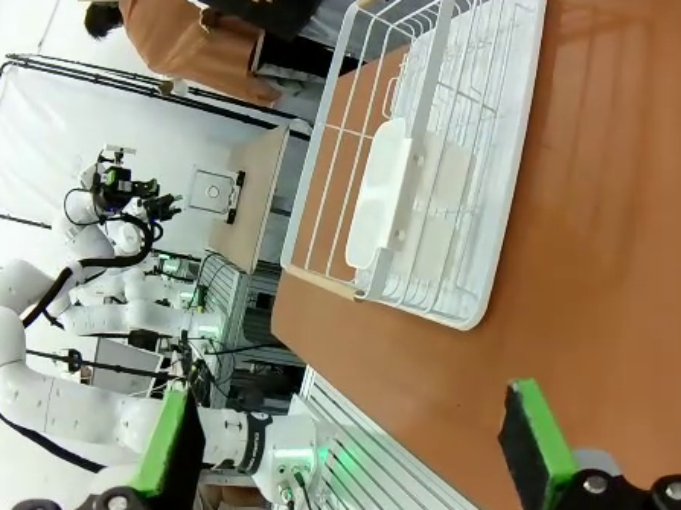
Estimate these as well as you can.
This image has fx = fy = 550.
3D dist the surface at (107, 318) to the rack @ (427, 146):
5.8 feet
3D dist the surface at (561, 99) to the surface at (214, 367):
6.0 feet
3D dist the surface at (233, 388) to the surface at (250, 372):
0.3 feet
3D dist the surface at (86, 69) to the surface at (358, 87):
9.6 feet
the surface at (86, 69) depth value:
10.7 feet
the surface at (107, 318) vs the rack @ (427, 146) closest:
the rack @ (427, 146)
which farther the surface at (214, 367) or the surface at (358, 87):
the surface at (214, 367)
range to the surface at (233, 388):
7.2 feet
